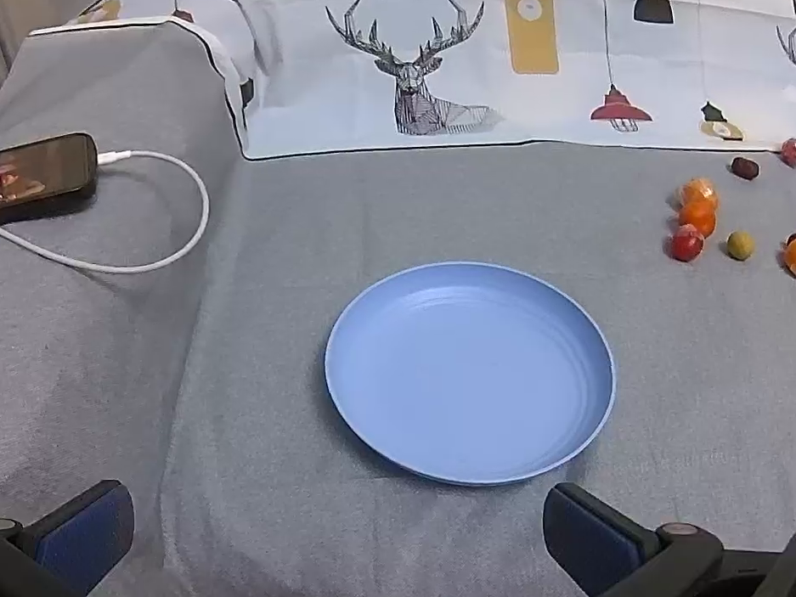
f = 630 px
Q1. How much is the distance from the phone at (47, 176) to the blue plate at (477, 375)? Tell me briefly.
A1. Close to 12.5 inches.

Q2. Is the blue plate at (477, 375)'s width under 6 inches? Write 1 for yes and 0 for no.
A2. 0

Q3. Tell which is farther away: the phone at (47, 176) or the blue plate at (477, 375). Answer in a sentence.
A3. I'd go with the blue plate.

